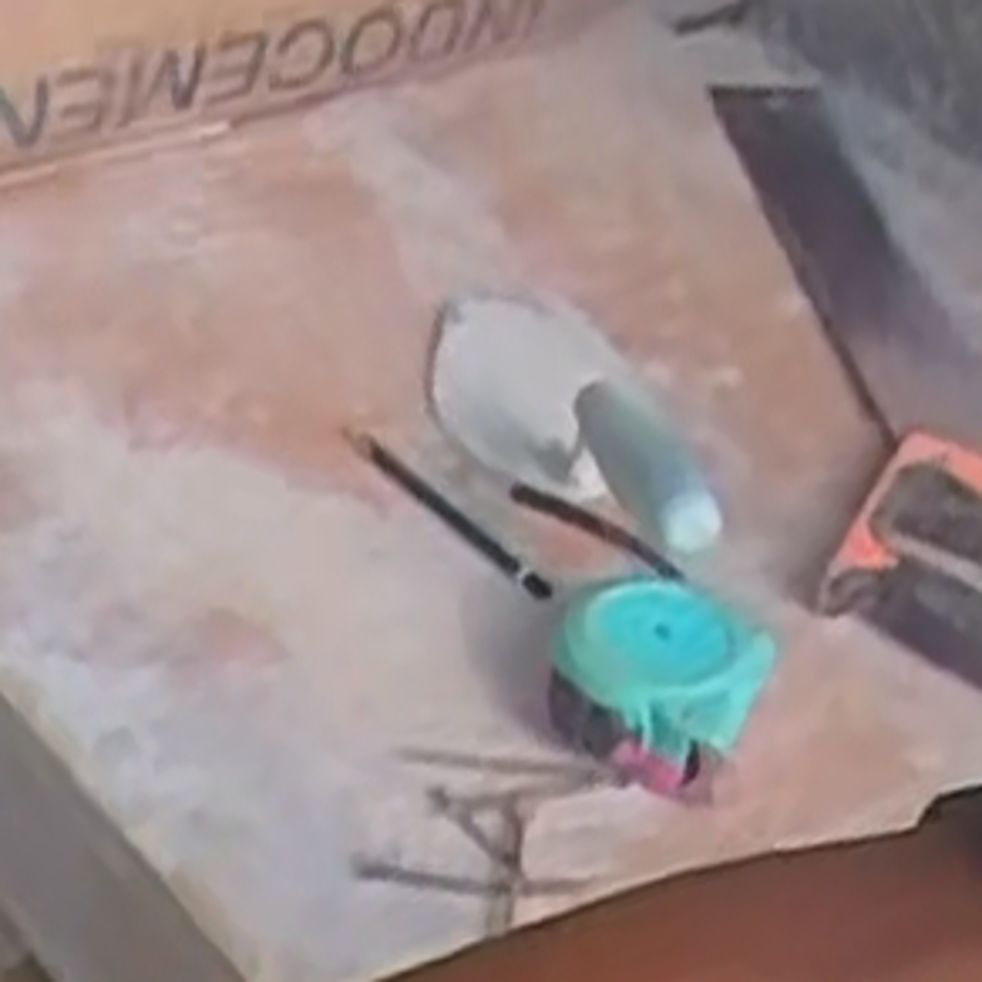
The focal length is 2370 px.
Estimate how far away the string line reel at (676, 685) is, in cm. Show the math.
Endpoints: (555, 622), (747, 723)
Actual size ≈ 8.0 cm
Size in the image = √((747 - 555)² + (723 - 622)²) = 217 px
Depth = focal length · actual size / size in the image = 2370 · 8.0 / 217 = 87.4 cm
